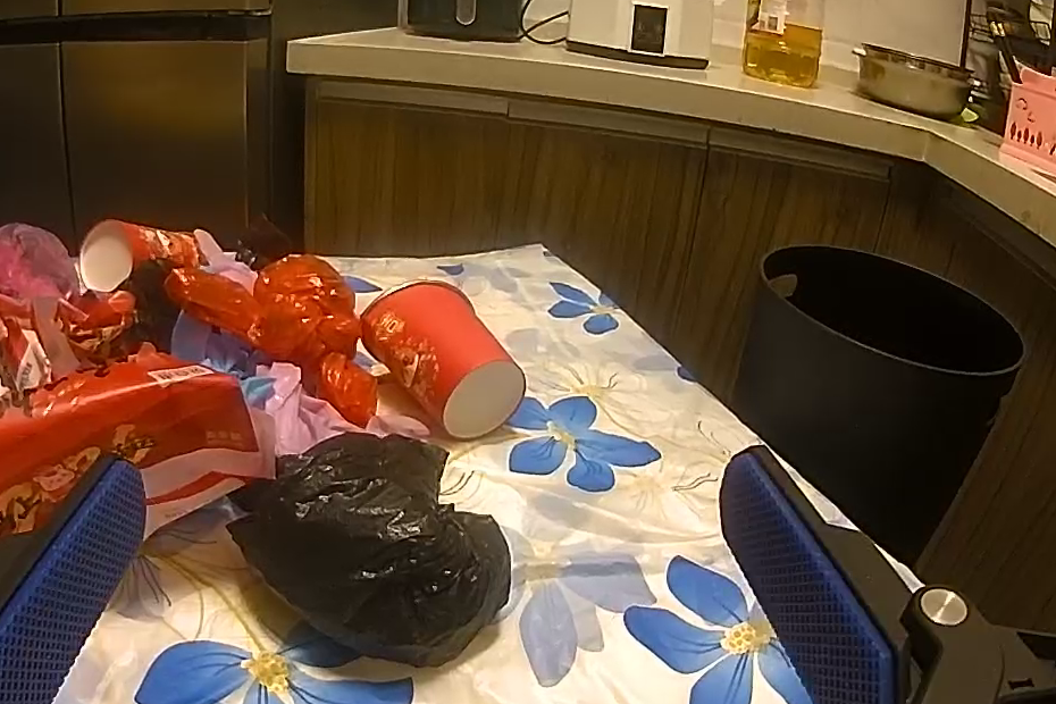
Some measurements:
1. Tell me how far into the scene the red paper cup near (x=422, y=330) sits, measured from the camera. I need it in m.
About 0.389 meters.
2. I'd like to know the width of the red paper cup near (x=422, y=330). I need it in m.
About 0.056 meters.
3. Which of these two is further from the camera: the black trash bin, the black plastic bag near (x=353, y=536)?
The black trash bin.
